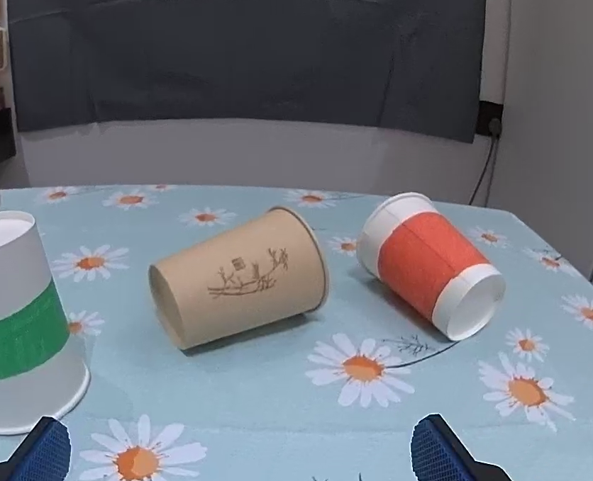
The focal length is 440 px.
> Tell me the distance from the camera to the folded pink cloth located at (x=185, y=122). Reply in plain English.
I don't see the folded pink cloth anywhere in the frame.
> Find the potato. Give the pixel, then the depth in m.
I don't see the potato anywhere in the frame.
